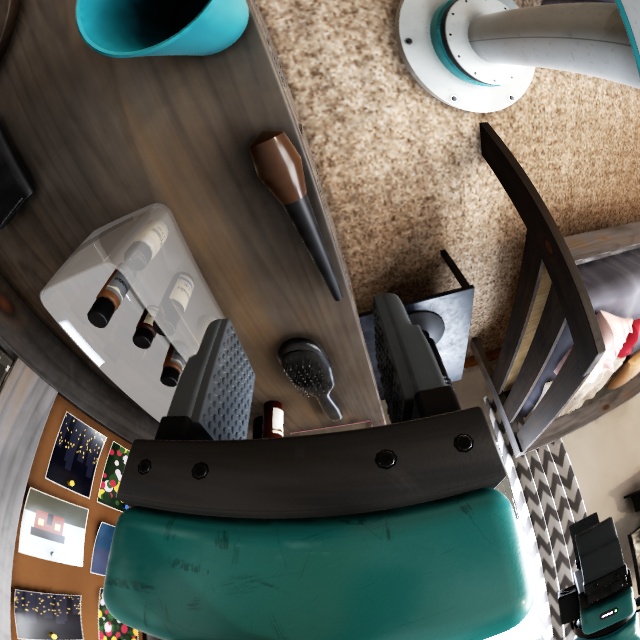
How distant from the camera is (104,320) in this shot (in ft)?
0.73

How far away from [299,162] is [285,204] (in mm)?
37

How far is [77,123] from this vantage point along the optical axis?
6.33 inches

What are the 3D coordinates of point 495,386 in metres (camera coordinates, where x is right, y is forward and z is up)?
(0.953, 1.384, -0.361)

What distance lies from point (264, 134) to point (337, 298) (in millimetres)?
176

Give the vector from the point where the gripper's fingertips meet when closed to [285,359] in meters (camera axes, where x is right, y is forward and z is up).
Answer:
(-0.039, 0.245, -0.042)

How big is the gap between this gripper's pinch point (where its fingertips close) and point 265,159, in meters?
0.14

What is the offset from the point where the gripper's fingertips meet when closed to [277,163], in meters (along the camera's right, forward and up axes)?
(-0.025, 0.062, 0.123)

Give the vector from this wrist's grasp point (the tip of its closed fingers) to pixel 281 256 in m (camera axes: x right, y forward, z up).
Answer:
(-0.033, 0.160, 0.073)

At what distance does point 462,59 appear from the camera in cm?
55.2

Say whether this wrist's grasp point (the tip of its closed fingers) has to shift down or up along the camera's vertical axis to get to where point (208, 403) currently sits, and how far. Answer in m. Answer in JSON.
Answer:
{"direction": "down", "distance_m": 0.018}

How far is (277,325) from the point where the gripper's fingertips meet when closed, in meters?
0.23

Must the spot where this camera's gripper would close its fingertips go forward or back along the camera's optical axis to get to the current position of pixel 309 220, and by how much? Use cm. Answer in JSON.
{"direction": "forward", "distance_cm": 10.7}

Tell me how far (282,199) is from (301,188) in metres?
0.02

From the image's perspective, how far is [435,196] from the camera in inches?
40.46

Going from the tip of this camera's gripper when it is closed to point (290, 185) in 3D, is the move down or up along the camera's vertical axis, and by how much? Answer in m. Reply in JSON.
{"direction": "up", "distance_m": 0.111}

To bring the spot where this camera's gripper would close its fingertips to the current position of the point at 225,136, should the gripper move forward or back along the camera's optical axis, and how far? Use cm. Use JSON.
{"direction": "forward", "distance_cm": 7.1}

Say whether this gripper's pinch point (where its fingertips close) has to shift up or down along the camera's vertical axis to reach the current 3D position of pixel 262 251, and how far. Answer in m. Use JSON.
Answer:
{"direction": "up", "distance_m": 0.077}

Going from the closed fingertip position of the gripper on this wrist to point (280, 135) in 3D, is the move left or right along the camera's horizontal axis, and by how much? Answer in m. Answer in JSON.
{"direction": "left", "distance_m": 0.023}

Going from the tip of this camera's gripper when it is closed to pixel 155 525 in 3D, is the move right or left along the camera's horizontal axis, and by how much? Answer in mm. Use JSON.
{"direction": "left", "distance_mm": 32}
